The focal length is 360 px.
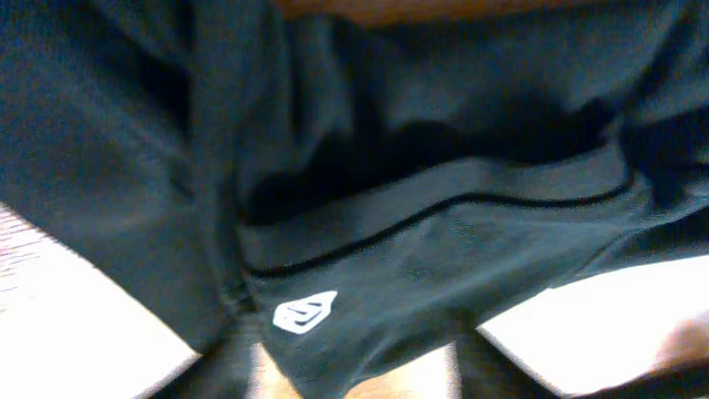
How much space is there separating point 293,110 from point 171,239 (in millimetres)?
78

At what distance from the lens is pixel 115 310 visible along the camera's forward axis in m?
0.168

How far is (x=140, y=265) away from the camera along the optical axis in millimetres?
155

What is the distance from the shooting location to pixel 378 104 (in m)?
0.128

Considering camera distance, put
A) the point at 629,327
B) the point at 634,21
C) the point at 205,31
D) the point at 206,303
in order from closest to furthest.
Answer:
the point at 205,31 → the point at 634,21 → the point at 206,303 → the point at 629,327

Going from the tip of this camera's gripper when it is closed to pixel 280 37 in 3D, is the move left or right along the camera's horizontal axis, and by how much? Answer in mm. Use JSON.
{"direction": "left", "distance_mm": 22}

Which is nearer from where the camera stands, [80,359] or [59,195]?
[59,195]

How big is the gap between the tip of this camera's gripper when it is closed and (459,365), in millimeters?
33

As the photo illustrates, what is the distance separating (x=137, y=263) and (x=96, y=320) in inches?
1.76

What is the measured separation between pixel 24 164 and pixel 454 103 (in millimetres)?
150

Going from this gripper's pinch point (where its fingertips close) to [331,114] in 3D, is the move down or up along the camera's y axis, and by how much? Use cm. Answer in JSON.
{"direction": "up", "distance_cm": 6.3}

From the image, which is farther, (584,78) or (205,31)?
(584,78)

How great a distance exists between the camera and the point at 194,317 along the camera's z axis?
0.179 metres

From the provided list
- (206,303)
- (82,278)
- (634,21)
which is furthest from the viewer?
(206,303)

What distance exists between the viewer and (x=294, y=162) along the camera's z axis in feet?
0.429

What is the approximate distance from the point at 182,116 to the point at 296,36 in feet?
0.152

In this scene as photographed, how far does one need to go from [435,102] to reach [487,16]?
1.28 inches

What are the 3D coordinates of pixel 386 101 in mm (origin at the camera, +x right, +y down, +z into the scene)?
(11, -35, 127)

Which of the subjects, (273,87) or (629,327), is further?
(629,327)

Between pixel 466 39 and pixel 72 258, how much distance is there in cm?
17.5

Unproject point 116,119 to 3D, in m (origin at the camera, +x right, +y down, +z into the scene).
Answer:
(-0.076, -0.026, 0.114)

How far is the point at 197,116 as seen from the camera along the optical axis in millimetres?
116

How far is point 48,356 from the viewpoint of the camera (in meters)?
0.177

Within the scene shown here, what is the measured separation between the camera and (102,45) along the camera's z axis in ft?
0.338

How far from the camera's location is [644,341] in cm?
33.3

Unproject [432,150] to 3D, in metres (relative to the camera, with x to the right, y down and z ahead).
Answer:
(0.030, -0.020, 0.141)

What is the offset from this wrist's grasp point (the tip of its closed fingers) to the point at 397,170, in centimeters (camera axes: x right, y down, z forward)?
(1.7, -4.6, 4.6)
